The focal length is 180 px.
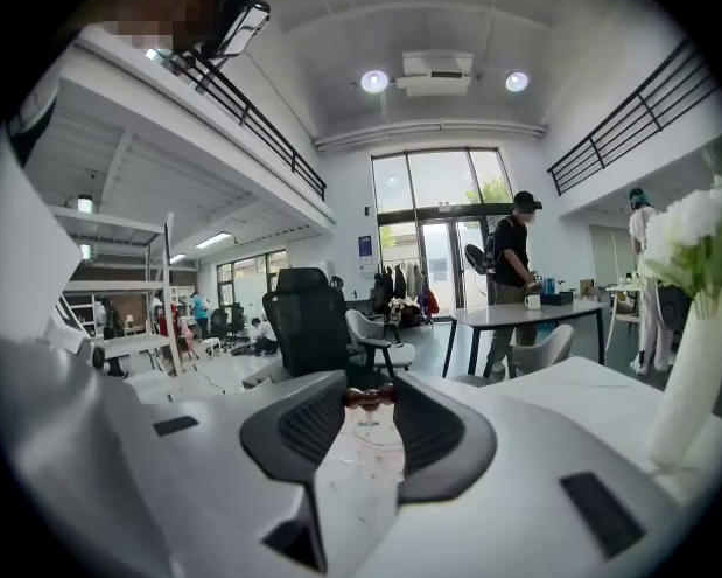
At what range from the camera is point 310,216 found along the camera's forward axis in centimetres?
306.8

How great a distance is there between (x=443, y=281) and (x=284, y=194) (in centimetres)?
347.7

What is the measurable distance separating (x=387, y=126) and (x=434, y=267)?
348.3cm

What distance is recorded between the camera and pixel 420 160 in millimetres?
3744

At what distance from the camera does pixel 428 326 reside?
3650mm

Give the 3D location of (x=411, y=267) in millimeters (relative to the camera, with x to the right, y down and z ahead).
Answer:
(1021, -430, 3497)

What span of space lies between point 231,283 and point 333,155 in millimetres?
4910

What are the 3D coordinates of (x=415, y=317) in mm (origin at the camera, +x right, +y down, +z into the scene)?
(1146, 589, 3570)

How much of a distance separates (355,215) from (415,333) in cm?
293.2

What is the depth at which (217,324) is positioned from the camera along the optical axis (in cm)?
424.5

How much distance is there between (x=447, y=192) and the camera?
3594 mm

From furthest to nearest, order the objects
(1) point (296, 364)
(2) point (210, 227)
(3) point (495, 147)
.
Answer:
(3) point (495, 147) > (2) point (210, 227) > (1) point (296, 364)

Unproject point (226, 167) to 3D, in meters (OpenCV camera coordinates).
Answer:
(-1.405, -1.252, 1.375)

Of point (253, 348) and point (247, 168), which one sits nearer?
point (247, 168)

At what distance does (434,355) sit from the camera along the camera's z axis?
7.407ft

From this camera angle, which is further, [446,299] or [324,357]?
[446,299]

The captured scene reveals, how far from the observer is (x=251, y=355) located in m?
3.409

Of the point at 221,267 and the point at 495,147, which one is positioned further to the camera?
the point at 221,267

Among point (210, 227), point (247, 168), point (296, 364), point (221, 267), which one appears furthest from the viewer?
point (221, 267)

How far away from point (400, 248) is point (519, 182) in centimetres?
338.0

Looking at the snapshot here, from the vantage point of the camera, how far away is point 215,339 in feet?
11.689

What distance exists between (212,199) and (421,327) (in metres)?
4.580

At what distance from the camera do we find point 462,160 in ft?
11.375
